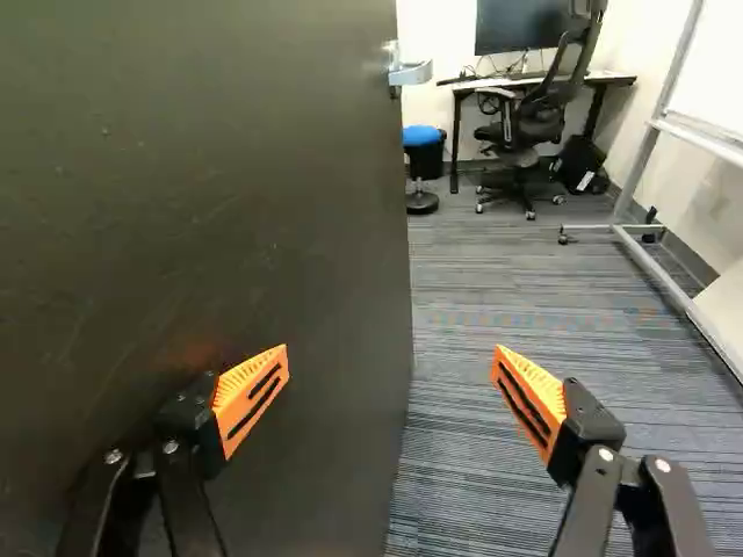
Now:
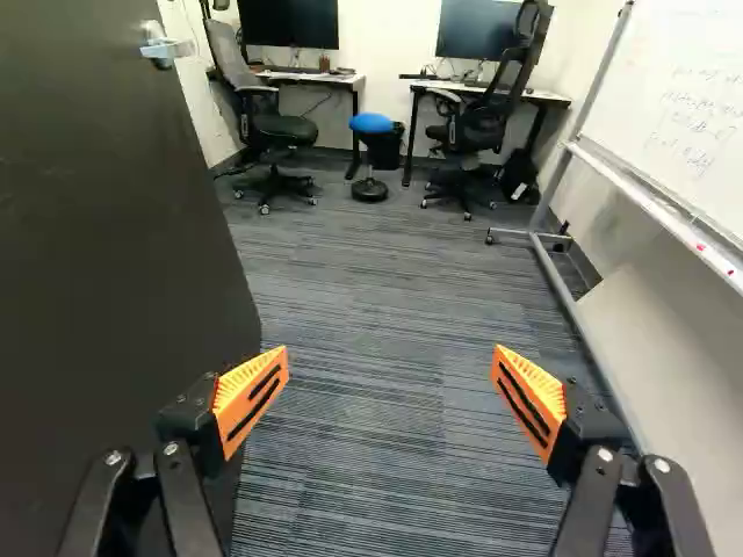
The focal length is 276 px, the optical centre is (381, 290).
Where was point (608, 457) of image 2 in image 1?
on the gripper
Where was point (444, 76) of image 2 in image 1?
[484, 74]
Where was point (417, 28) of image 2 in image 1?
[452, 32]
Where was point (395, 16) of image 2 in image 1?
[428, 25]
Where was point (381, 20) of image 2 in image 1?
[414, 32]
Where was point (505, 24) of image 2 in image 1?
[546, 9]
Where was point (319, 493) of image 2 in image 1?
[432, 549]
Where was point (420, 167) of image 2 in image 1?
[467, 171]
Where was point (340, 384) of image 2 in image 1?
[430, 418]
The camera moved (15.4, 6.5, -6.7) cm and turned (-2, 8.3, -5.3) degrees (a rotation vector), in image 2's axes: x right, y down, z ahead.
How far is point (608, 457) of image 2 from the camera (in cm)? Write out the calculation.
Same point in image 1: it moves with the camera, so can't triangulate
Depth ≈ 10.0 cm
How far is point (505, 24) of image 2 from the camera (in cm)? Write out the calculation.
Same point in image 1: (546, 9)
Lens distortion: too large to triangulate
Depth ≈ 208.5 cm
